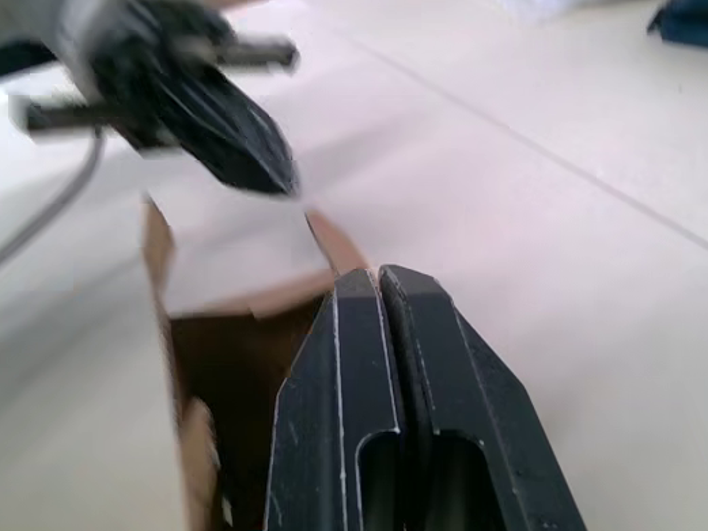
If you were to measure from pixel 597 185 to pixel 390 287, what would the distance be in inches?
10.38

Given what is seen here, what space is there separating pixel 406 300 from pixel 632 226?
9.64 inches

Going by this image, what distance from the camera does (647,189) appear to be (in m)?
0.30

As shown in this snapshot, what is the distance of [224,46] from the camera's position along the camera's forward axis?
0.21 meters

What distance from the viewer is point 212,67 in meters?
0.21

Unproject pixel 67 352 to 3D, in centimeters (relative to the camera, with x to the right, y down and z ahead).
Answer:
(-15.1, 4.6, 27.3)

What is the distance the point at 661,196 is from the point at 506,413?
276 mm

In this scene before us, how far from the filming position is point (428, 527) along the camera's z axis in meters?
0.06

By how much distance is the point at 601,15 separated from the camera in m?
0.47

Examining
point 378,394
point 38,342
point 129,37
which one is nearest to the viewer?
point 378,394

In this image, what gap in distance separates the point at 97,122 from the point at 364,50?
0.34m

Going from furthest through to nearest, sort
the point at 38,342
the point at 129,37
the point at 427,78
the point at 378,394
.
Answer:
the point at 427,78
the point at 38,342
the point at 129,37
the point at 378,394

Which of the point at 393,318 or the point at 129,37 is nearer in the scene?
the point at 393,318

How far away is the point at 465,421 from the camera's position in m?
0.06

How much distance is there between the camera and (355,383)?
0.06 metres

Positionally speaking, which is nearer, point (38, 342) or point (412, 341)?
point (412, 341)

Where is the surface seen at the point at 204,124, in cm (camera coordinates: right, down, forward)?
(-5.5, -5.2, 19.3)

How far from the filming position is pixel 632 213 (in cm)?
28.5

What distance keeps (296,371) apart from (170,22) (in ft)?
0.59

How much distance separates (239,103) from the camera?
0.20m

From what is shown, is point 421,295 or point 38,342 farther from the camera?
point 38,342

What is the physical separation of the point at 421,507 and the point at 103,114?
193 mm

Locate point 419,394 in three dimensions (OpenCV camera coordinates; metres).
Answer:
(0.008, 0.015, 0.064)
